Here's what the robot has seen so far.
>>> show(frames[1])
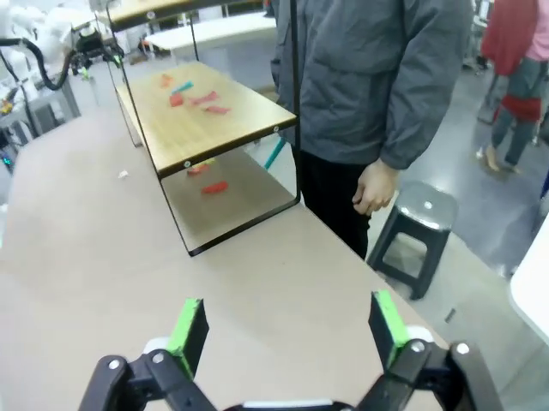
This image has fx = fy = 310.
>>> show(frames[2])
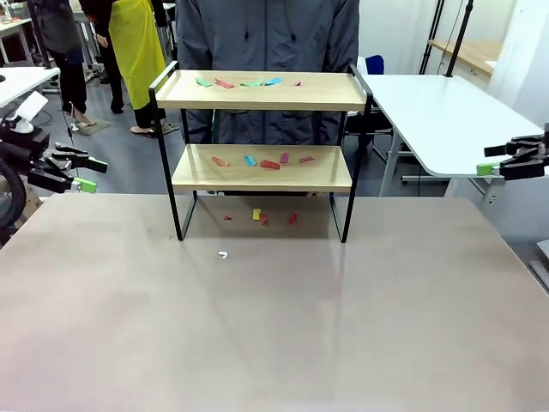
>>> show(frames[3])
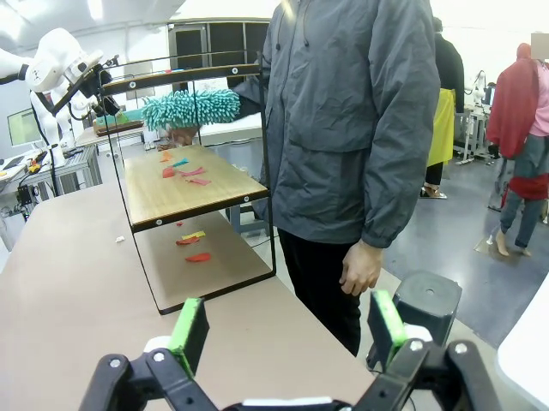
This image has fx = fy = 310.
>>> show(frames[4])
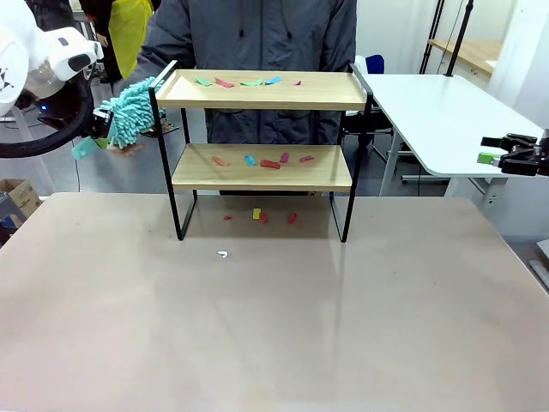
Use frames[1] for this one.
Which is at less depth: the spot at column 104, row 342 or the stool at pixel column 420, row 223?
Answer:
the spot at column 104, row 342
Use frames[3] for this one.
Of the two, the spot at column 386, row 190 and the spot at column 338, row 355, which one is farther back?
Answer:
the spot at column 386, row 190
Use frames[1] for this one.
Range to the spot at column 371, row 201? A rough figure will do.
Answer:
64 cm
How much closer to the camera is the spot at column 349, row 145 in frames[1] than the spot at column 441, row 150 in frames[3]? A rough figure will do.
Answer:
189 cm
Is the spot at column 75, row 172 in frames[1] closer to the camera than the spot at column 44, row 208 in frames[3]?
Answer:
yes
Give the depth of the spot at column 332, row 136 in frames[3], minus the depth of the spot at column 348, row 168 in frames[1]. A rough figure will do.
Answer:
-15 cm
